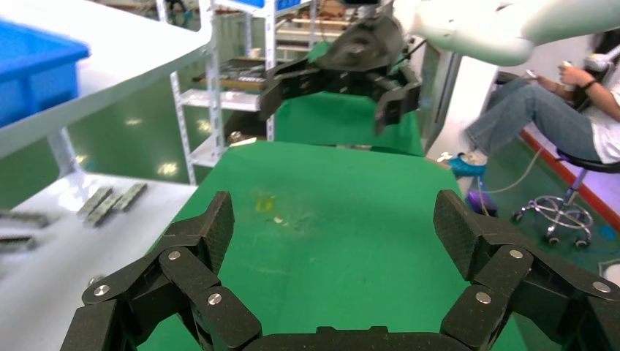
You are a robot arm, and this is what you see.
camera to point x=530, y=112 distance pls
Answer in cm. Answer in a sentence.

Point x=530, y=112 appears at a camera distance of 152.0 cm.

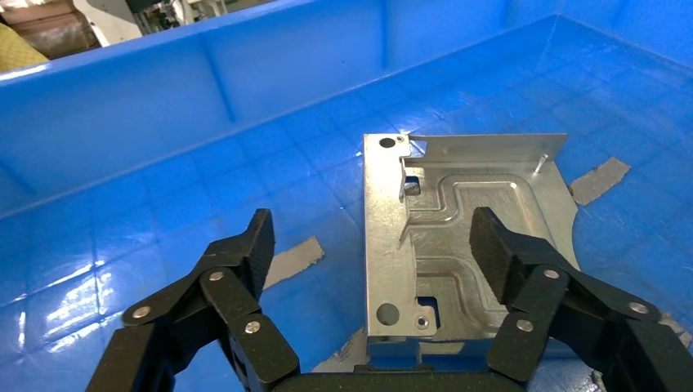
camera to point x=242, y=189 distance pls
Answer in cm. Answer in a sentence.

Point x=242, y=189 appears at a camera distance of 27.5 cm.

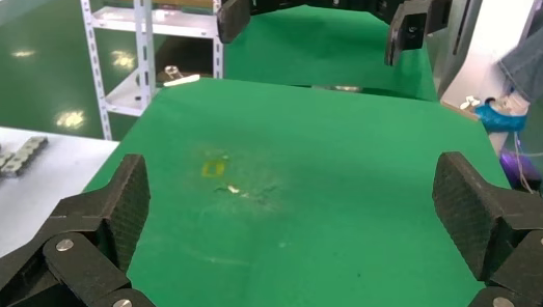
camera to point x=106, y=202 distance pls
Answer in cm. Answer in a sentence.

Point x=106, y=202 appears at a camera distance of 12.6 cm.

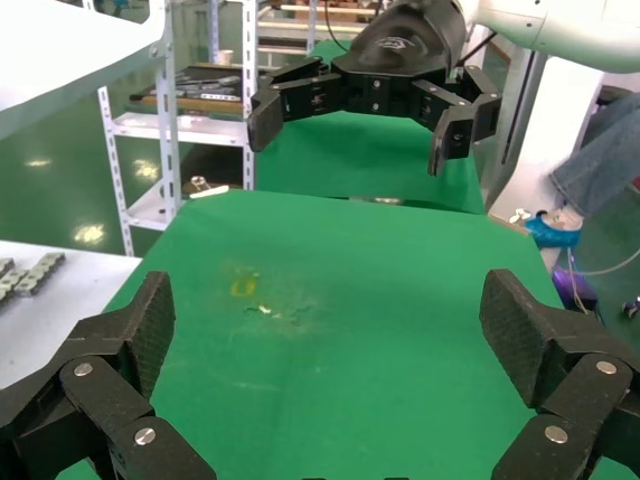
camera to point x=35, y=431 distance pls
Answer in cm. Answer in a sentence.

Point x=35, y=431 appears at a camera distance of 9.2 cm.

